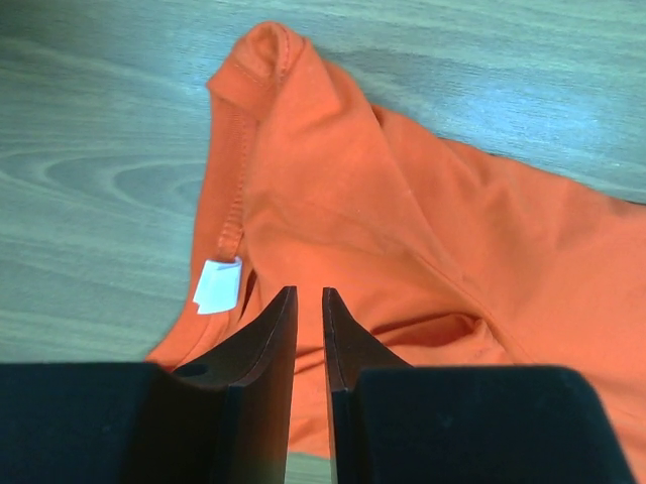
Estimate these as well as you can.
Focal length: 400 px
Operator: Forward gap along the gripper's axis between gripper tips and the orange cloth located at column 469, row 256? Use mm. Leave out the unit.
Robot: 40
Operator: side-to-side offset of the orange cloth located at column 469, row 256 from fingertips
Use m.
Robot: 0.078 right
